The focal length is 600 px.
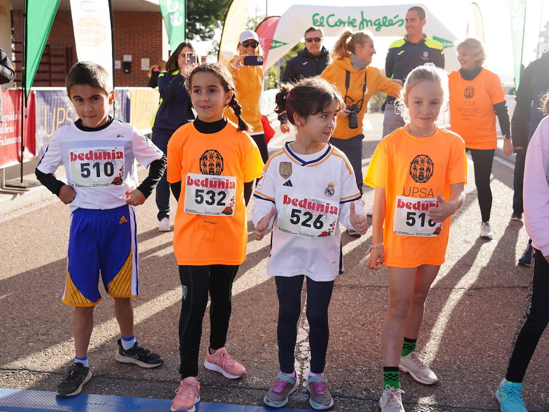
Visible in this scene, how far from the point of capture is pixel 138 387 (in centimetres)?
325

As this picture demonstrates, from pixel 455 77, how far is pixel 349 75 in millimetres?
1239

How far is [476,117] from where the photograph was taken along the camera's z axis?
6.18 meters

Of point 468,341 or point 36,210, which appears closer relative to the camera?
point 468,341

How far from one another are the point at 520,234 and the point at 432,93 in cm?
422

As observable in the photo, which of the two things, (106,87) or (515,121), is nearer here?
(106,87)

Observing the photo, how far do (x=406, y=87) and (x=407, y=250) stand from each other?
2.76 ft

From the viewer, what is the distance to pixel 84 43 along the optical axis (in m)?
8.91

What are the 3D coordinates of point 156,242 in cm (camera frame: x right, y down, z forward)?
(-121, 37, 614)

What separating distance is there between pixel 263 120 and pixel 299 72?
0.74 m

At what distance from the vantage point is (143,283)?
4910 mm

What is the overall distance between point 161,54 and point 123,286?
73.9 feet

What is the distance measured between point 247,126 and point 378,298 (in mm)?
2051

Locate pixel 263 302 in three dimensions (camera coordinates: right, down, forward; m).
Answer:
(-0.08, 0.73, 4.54)

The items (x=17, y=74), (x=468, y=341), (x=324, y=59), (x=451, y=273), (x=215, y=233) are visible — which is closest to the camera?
(x=215, y=233)

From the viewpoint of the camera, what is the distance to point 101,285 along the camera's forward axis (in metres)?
4.83

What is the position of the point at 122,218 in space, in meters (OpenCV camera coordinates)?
(-0.81, 0.07, 3.22)

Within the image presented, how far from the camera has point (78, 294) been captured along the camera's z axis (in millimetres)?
3152

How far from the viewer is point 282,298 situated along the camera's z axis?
2998mm

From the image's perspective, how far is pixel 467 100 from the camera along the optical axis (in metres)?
6.22

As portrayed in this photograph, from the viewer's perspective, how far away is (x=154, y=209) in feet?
25.2

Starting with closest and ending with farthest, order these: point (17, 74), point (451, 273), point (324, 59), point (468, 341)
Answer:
point (468, 341), point (451, 273), point (324, 59), point (17, 74)

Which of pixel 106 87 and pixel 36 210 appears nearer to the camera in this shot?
pixel 106 87
